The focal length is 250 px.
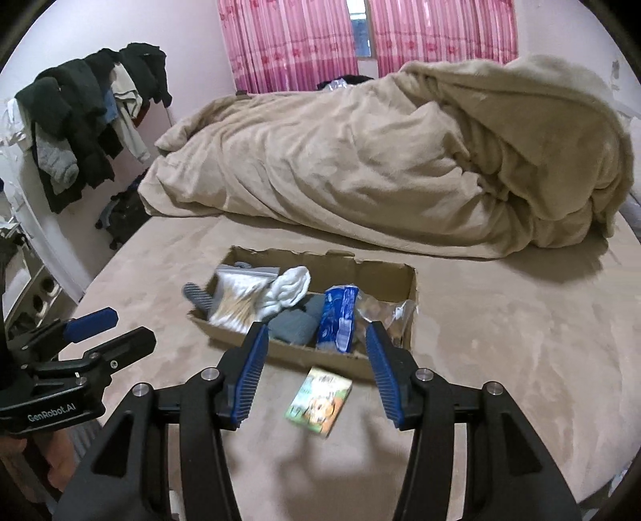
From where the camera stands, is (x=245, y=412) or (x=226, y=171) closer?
(x=245, y=412)

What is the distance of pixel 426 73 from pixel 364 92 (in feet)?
0.659

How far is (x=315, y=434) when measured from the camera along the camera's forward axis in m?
0.213

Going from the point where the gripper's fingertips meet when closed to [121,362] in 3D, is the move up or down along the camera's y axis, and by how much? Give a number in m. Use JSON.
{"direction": "down", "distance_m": 0.021}

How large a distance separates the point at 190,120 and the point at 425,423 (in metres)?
0.768

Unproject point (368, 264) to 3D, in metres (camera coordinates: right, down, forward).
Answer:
(0.062, 0.002, 0.289)

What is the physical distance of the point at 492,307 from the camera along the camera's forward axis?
0.944 ft

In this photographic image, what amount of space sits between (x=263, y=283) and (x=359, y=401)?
0.559 feet

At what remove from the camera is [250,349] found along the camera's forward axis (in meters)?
0.095

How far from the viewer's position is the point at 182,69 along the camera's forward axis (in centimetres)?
148.4

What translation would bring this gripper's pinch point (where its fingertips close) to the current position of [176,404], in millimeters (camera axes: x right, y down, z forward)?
(-49, 12, -65)

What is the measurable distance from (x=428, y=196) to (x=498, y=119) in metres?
0.166

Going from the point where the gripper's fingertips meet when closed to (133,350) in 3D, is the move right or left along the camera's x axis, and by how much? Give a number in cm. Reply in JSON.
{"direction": "left", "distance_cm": 11.3}

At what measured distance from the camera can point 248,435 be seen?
215 mm

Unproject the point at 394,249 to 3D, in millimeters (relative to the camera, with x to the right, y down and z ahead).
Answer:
(128, -22, 394)

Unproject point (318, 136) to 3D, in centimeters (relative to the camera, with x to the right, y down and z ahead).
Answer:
(0.3, -22.2, 39.7)

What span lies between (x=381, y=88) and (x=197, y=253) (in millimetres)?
540

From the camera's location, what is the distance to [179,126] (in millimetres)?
542

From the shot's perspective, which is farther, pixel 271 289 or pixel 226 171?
pixel 226 171

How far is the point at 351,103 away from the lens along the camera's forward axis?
0.488 m

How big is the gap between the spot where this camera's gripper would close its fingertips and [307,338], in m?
0.132

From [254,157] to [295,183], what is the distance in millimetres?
105

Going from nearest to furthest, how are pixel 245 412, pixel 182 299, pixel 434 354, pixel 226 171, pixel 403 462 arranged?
pixel 245 412 < pixel 403 462 < pixel 434 354 < pixel 182 299 < pixel 226 171

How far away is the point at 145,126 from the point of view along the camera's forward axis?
1246mm

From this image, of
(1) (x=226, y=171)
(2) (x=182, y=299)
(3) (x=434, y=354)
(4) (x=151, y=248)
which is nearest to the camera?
(3) (x=434, y=354)

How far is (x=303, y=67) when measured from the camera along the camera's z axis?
77.27 inches
